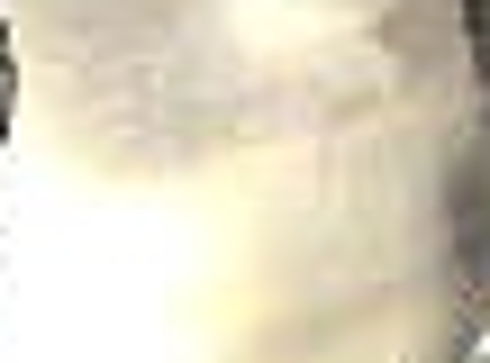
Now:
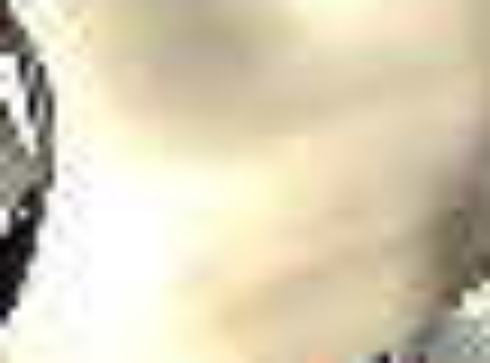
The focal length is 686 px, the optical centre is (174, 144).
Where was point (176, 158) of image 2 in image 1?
[132, 175]
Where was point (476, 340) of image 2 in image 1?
out of view
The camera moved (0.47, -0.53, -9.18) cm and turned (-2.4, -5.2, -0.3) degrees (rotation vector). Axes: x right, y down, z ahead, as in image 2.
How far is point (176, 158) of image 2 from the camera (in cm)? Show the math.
Same point in image 1: (132, 175)
Lens distortion: small
With the camera's turn undone = (132, 175) rotated by (2.4, 5.2, 0.3) degrees = (194, 146)
Disparity in x = 194 - 176 = 18 px
Pixels from centre = 194 - 174 = 20 px
Depth = (focal length · move right - pixels from centre · move ahead) / disparity = (686 · 0.47 - 20 · (-9.18)) / 18 = (322.42 - (-183.6)) / 18 = 506.02 / 18 = 28.1 cm
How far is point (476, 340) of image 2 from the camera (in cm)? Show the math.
Same point in image 1: out of view, so can't triangulate
Estimated depth ≈ 49.7 cm
